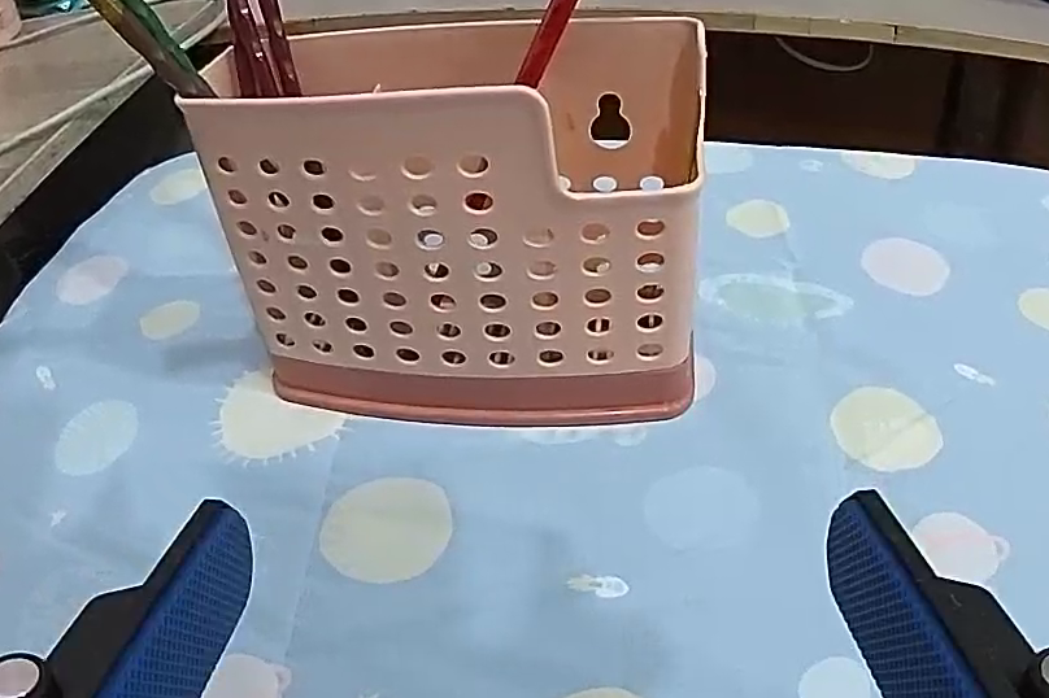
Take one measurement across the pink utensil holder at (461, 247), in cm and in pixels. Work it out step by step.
Actual size ≈ 16.1 cm
Opposite edges: (442, 24), (442, 421)
Size in the image = 421 - 24 = 397 px
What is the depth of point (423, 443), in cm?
32.3
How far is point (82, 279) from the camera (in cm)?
42.8
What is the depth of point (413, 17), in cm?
62.2
